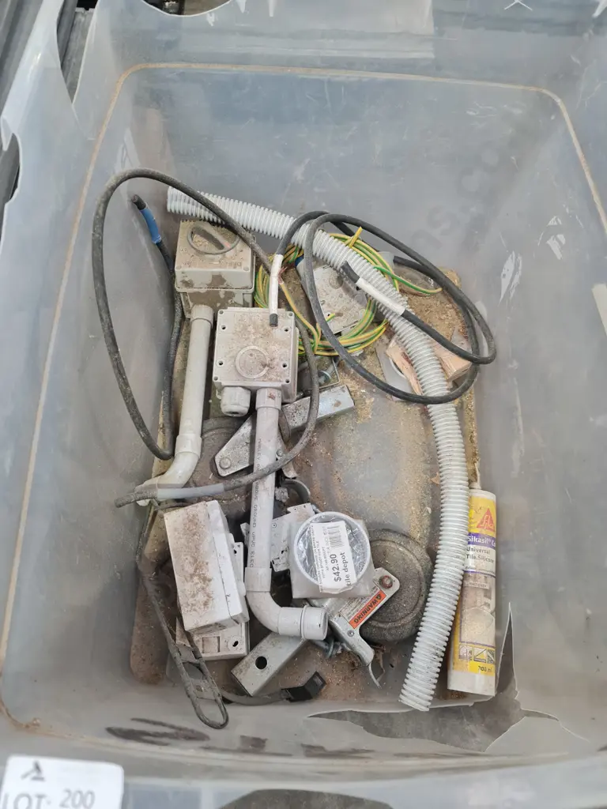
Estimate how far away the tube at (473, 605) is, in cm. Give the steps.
Opposite edges: (473, 489), (470, 694)
Actual size ~ 23.8 cm
Apparent size = sqrt((473 - 470)**2 + (694 - 489)**2) = 205 px
Focal length ~ 580 px
Distance = focal length * actual size / apparent size = 580 * 23.8 / 205 = 67.3 cm
